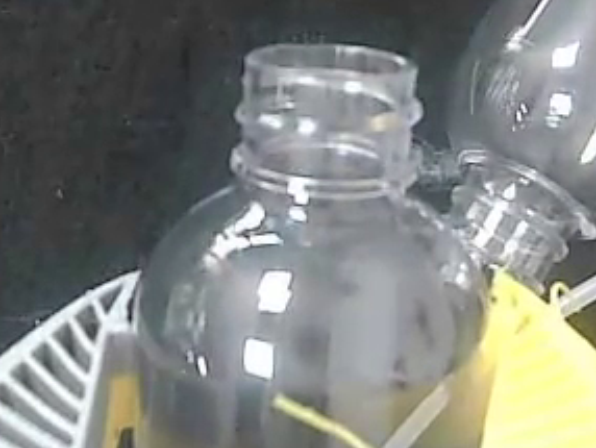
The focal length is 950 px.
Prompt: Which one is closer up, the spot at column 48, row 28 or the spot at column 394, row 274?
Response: spot at column 394, row 274

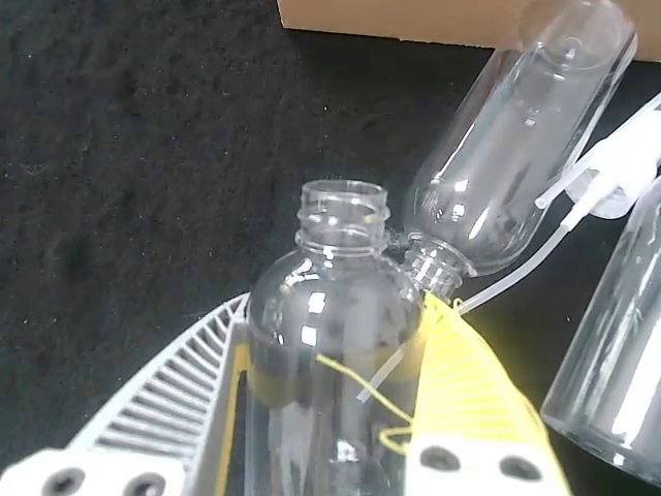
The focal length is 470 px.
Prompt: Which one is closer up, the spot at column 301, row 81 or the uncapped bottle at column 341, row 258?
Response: uncapped bottle at column 341, row 258

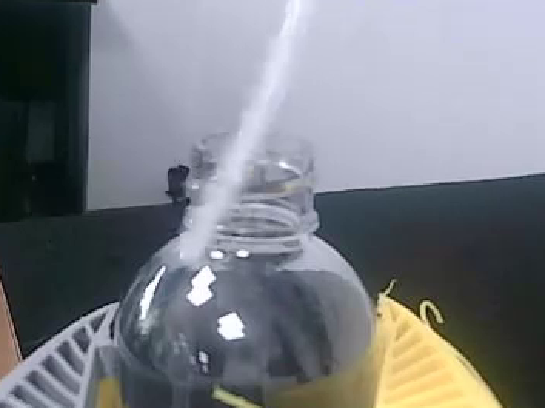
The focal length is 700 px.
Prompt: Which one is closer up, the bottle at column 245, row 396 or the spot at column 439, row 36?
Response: bottle at column 245, row 396

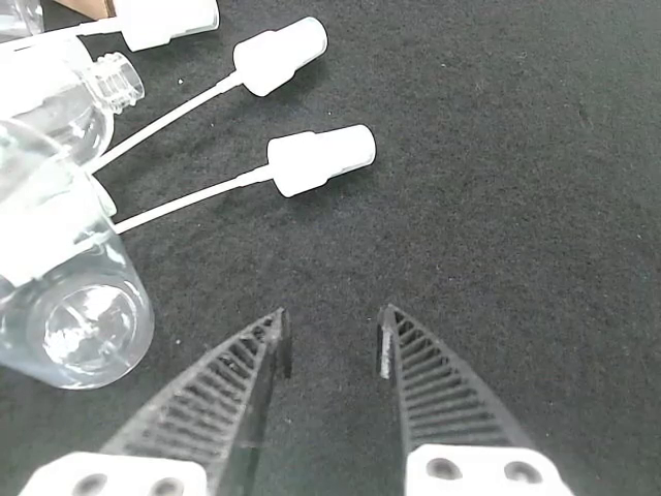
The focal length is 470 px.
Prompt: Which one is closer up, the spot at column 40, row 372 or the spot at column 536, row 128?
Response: spot at column 40, row 372

